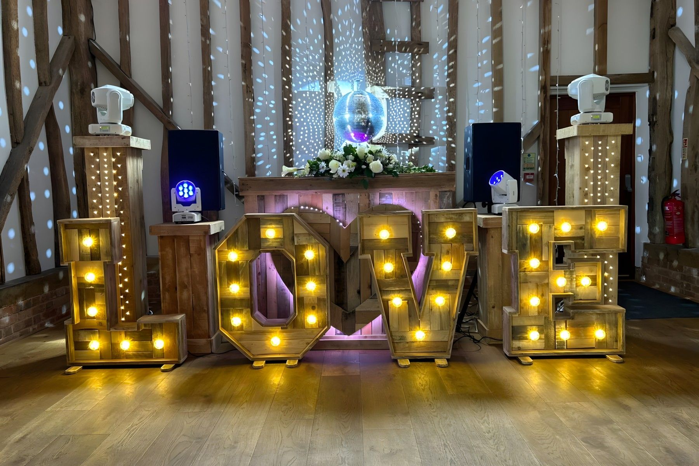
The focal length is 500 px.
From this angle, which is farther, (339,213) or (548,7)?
(548,7)

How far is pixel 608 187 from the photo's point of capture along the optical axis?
10.5 feet

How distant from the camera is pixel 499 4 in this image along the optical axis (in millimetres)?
4754

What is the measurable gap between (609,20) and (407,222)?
3470 mm

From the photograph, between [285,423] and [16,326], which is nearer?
[285,423]

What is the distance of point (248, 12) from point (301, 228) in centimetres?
270

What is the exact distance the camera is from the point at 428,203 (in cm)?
333

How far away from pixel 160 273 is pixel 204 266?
0.27 m

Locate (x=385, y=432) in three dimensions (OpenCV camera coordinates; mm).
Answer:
(150, 844, 2127)

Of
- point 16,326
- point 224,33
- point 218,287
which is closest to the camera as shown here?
point 218,287

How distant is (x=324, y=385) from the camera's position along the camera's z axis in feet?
8.72

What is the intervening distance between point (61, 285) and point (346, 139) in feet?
8.63

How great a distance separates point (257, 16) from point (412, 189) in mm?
2588

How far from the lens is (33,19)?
4023 mm

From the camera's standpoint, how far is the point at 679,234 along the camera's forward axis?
4.52 m

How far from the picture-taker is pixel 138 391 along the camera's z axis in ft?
8.61

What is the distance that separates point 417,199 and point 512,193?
624 mm

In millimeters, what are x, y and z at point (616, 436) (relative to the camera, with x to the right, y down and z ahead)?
(1087, 827, 2043)

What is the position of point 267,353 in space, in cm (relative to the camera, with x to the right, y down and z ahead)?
(-49, 72, 302)

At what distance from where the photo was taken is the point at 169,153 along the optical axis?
10.9 ft

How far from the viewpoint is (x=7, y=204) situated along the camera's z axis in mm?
3551

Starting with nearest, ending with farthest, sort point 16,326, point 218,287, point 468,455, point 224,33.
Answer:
point 468,455 < point 218,287 < point 16,326 < point 224,33

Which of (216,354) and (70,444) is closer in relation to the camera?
(70,444)
